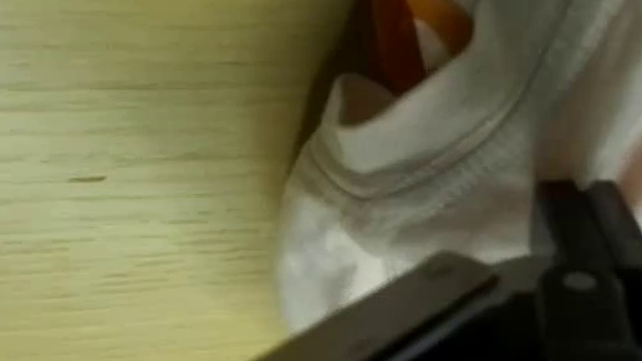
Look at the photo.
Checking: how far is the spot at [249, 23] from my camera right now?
9.1 inches, roughly.
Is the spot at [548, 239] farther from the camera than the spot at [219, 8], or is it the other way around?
The spot at [219, 8] is further away.
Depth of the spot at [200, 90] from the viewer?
I'd say 9.4 inches.
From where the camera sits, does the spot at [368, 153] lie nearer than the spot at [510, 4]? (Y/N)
N.
